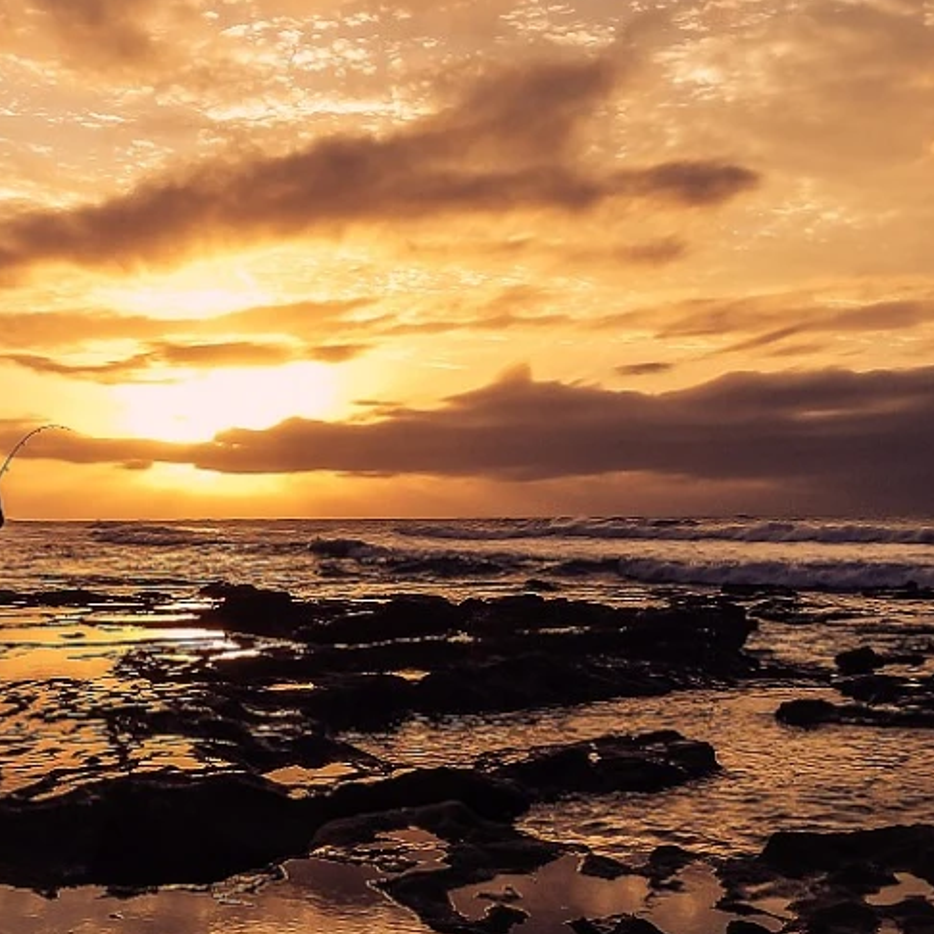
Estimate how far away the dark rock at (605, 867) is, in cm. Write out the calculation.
Endpoints: (580, 860), (632, 873)
True span ≈ 32.4 cm
Span in pixels = √((632 - 580)² + (873 - 860)²) = 54 px
Focal length ≈ 1150 px
Distance from the camera = focal length · true span / span in pixels = 1150 · 32.4 / 54 = 690.0 cm
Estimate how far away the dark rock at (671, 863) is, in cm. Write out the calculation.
Endpoints: (645, 862), (693, 862)
True span ≈ 29.2 cm
Span in pixels = 693 - 645 = 48 px
Distance from the camera = focal length · true span / span in pixels = 1150 · 29.2 / 48 = 699.6 cm
